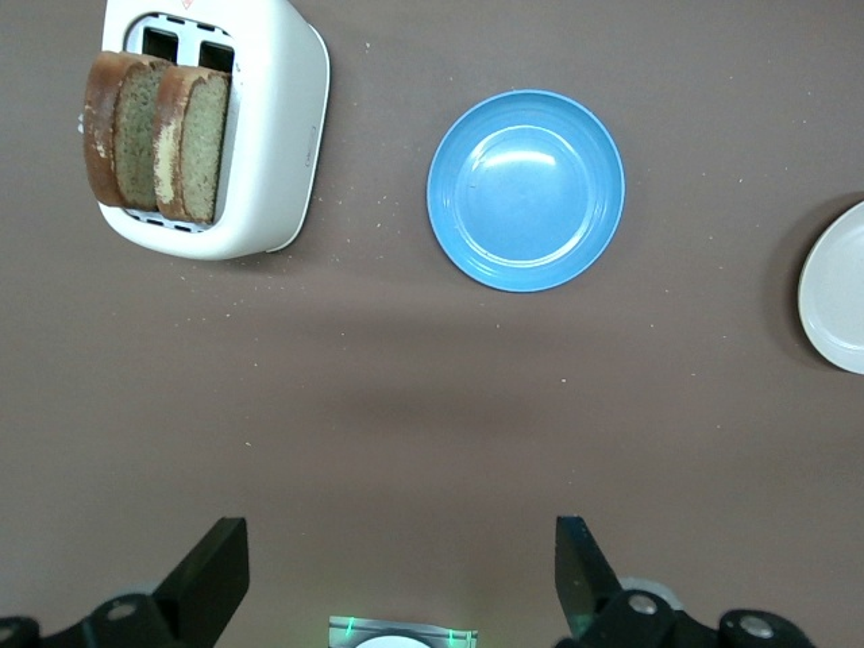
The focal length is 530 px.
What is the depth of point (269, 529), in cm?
65.2
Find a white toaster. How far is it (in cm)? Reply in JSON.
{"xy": [276, 128], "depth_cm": 40.6}
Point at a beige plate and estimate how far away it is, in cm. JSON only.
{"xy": [839, 289], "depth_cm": 55.4}
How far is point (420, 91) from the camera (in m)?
0.527
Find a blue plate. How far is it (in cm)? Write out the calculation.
Pixel: (527, 189)
Edges: (453, 263), (598, 119)
Span in pixels = √((598 - 453)² + (263 - 119)²) = 204 px
True span ≈ 19.9 cm
Distance = focal length × true span / span in pixels = 530 × 19.9 / 204 = 51.7 cm
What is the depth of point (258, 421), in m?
0.618
